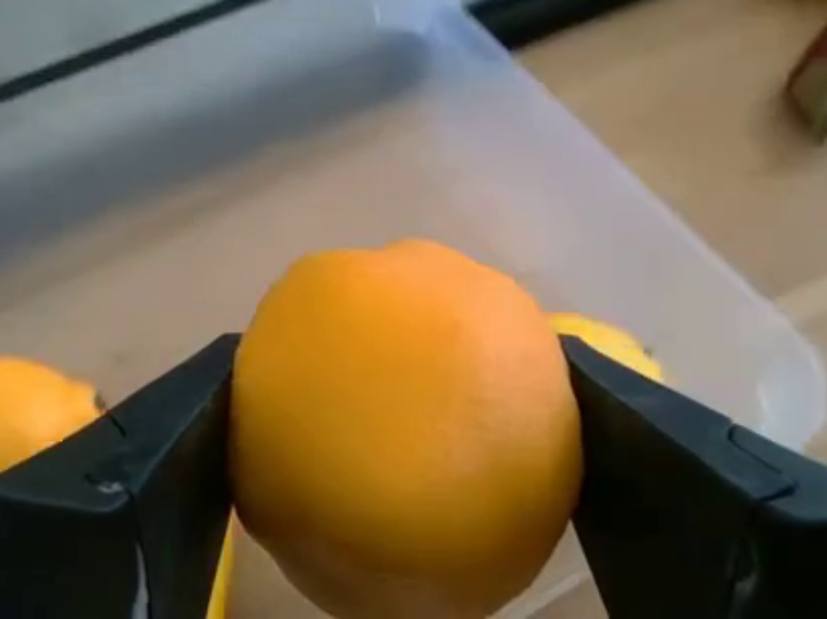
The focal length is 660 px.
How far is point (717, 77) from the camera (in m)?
0.273
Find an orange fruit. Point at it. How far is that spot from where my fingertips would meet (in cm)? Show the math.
Where the fingertips would meet: at (387, 376), depth ≈ 11.0 cm
Orange fruit: at (406, 422), depth ≈ 7.6 cm
Forward = object depth − fingertip depth = 7.6 − 11.0 = -3.4 cm
Right of the fingertips ≈ -0.1 cm
Down from the fingertips ≈ 0.0 cm
Straight-line distance = √(forward² + right² + down²) = √((-3.4)² + (-0.1)² + 0.0²) = 3.4 cm
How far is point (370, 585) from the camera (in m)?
0.077
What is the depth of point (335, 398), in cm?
7.9
